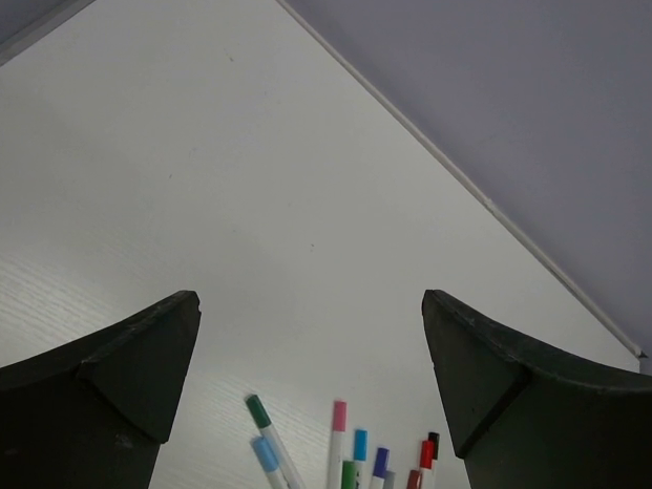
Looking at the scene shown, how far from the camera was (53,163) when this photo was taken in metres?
0.352

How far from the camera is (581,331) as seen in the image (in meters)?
0.753

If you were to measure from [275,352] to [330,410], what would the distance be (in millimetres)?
89

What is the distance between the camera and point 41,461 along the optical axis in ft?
0.224

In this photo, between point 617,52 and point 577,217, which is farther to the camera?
point 577,217

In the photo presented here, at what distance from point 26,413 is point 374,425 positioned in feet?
1.447

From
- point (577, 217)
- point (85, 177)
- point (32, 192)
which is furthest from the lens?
point (577, 217)

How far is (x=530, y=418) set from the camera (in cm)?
7.2

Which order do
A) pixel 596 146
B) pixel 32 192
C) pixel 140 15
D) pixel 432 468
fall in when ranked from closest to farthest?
pixel 32 192
pixel 140 15
pixel 432 468
pixel 596 146

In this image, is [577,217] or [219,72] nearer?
[219,72]

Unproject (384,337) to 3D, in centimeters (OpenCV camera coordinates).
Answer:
(7.1, 11.3, 49.7)

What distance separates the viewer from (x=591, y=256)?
722 mm

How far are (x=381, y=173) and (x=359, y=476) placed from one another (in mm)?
375

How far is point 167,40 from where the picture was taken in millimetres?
444

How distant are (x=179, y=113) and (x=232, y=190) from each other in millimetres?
96

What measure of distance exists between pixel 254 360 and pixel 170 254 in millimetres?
130

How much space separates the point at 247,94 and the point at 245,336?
277mm

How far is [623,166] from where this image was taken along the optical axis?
0.563m

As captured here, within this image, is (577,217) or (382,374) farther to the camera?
(577,217)

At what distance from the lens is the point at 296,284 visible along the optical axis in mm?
451

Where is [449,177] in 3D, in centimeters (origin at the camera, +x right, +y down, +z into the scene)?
(19.6, -10.5, 65.2)

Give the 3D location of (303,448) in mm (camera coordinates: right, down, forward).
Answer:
(-22, 204, 405)

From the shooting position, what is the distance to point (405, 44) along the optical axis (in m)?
0.551
